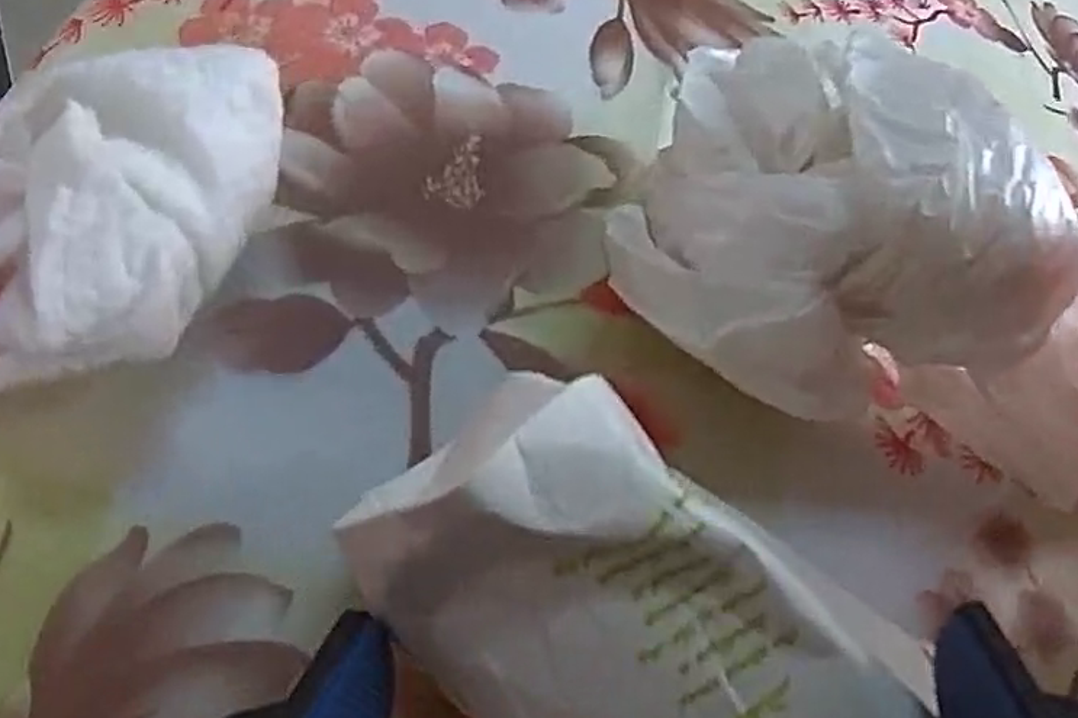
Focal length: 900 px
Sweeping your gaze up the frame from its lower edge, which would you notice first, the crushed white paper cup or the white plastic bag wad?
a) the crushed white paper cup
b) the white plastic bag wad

a

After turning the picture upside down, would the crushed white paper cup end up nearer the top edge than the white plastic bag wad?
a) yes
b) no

a

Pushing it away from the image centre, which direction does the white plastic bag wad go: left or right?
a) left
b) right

b

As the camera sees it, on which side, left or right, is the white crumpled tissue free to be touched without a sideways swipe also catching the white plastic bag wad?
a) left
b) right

a

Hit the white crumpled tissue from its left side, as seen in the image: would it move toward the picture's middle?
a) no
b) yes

b

